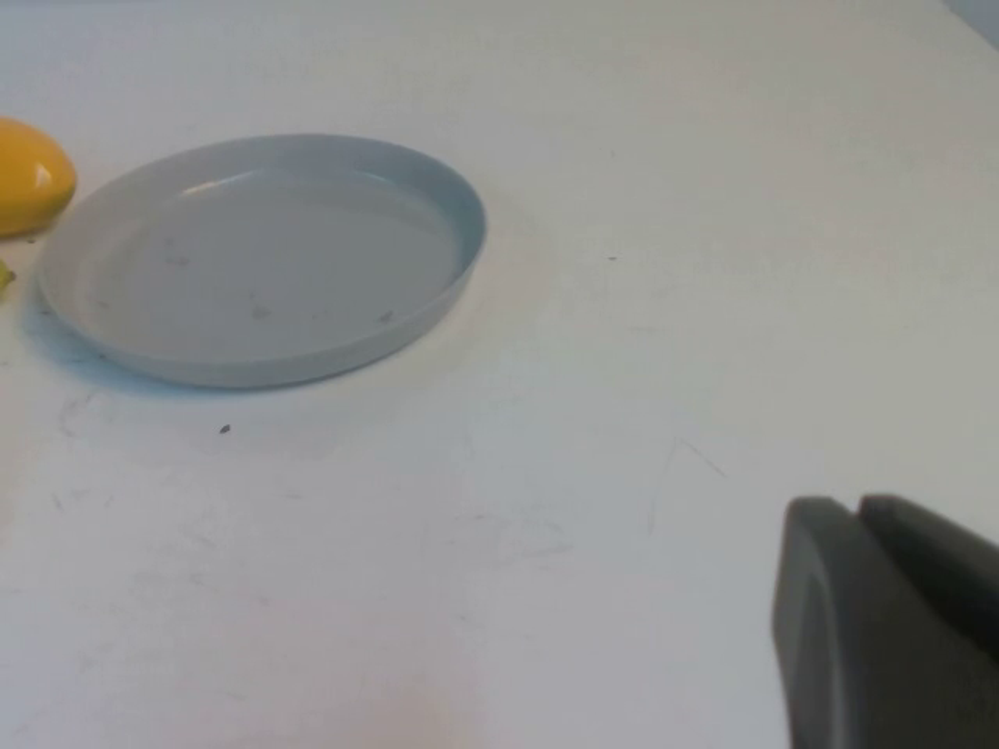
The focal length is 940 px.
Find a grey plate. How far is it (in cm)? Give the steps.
Pixel: (258, 259)
Endpoints: (40, 287), (484, 238)
Apparent size = √((484 − 40)² + (287 − 238)²) = 447 px
True size ≈ 18.9 cm
Depth = focal length × true size ÷ apparent size = 940 × 18.9 ÷ 447 = 39.7 cm
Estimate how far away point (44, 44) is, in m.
0.63
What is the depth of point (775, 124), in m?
0.55
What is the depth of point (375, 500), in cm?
31.6
